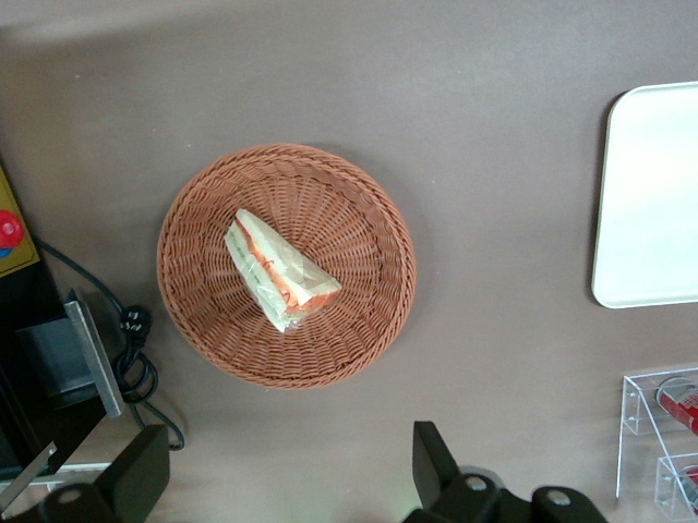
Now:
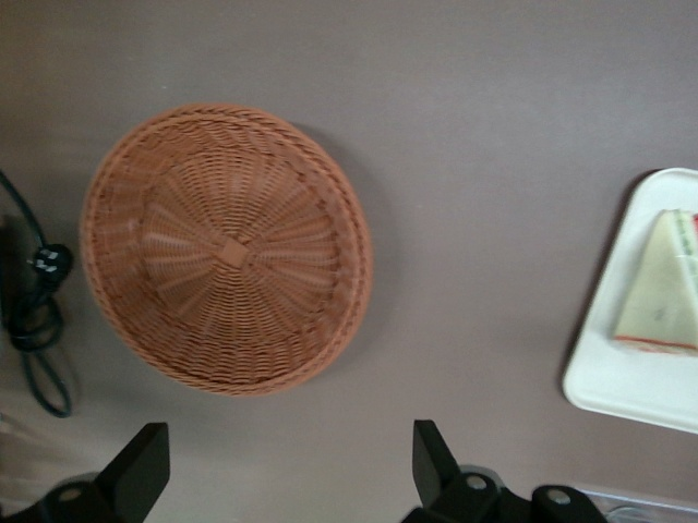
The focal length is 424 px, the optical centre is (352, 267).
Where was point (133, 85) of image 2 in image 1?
[161, 151]
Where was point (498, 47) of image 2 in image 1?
[464, 29]
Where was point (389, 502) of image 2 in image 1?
[475, 435]
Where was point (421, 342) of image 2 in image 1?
[465, 294]
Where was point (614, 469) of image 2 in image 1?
[652, 350]
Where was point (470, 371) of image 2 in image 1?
[512, 306]
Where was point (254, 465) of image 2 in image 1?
[353, 440]
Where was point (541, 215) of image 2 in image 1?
[537, 159]
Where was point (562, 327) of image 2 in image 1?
[579, 247]
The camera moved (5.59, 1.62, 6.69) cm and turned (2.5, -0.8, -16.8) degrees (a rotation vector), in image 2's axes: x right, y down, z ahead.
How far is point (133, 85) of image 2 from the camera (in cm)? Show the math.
Match in image 1: (161, 151)
Lens distortion: small
With the camera's turn undone = (161, 151) rotated by (-2.5, 0.8, 16.8) degrees = (209, 123)
Parallax in x = 209 − 133 = 76 px
Pixels from centre = 209 − 352 = -143 px
Depth = (focal length × move right − pixels from centre × move ahead) ÷ parallax = (424 × 5.59 − (-143) × 6.69) ÷ 76 = (2370.16 − (-956.67)) ÷ 76 = 3326.83 ÷ 76 = 43.8 cm
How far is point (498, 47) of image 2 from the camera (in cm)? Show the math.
Match in image 1: (464, 29)
Lens distortion: small
With the camera's turn undone = (464, 29) rotated by (-2.5, 0.8, 16.8) degrees = (528, 94)
Parallax in y = 94 − 47 = 47 px
Pixels from centre = 94 − 267 = -173 px
Depth = (focal length × move down − pixels from centre × move ahead) ÷ parallax = (424 × 1.62 − (-173) × 6.69) ÷ 47 = (686.88 − (-1157.37)) ÷ 47 = 1844.25 ÷ 47 = 39.2 cm
